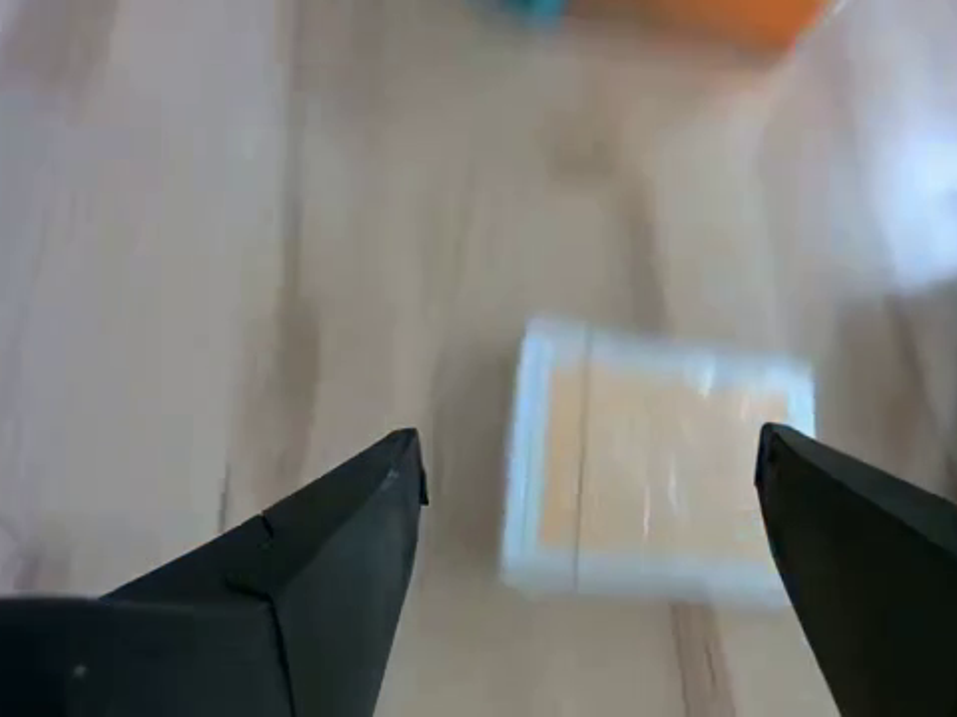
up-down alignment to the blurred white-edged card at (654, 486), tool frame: down by 4.1 centimeters
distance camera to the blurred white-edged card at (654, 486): 17.7 centimeters
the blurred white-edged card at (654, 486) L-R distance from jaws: right by 2.1 centimeters
